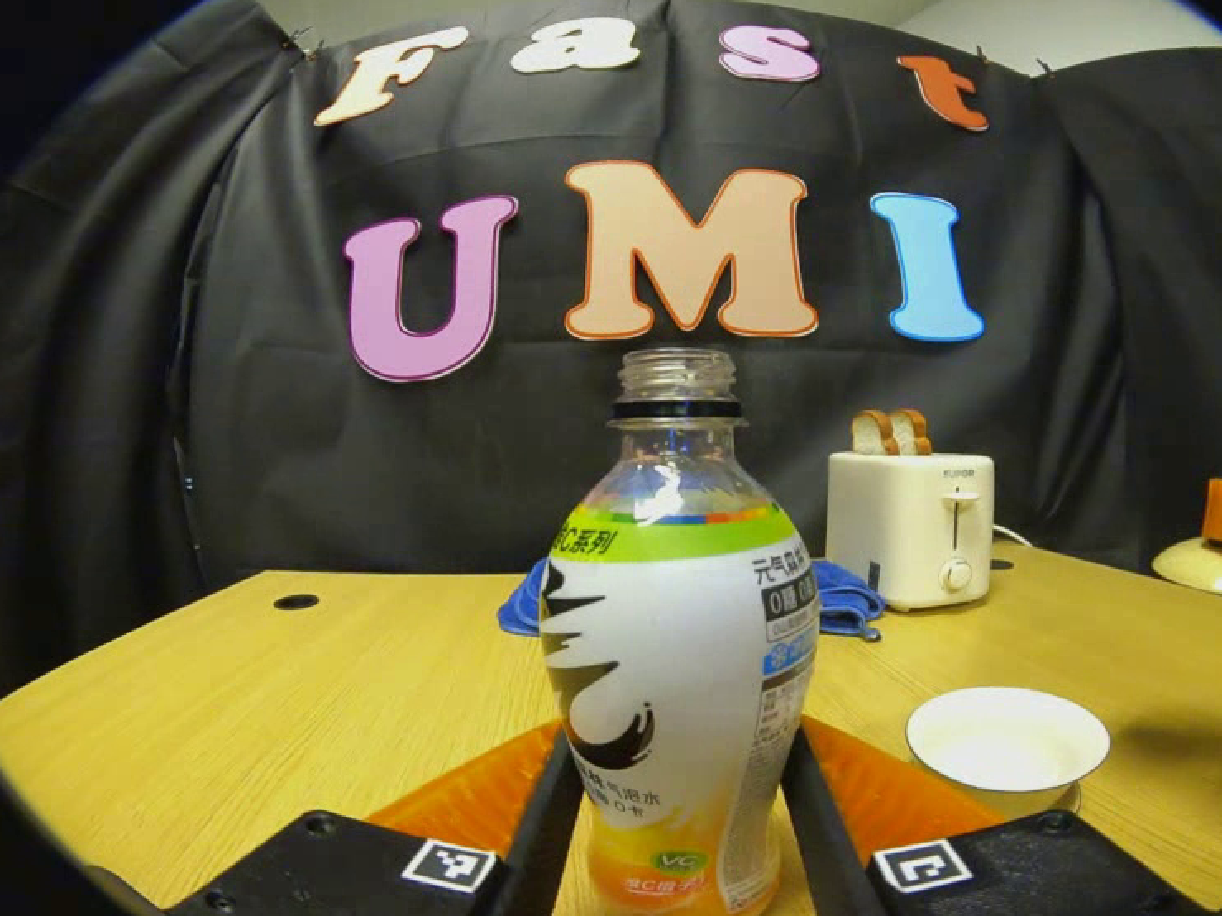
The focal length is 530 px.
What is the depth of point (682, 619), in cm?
8.8
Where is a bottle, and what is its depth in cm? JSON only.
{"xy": [682, 589], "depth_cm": 8.9}
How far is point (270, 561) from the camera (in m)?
0.594
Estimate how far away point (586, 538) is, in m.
0.096
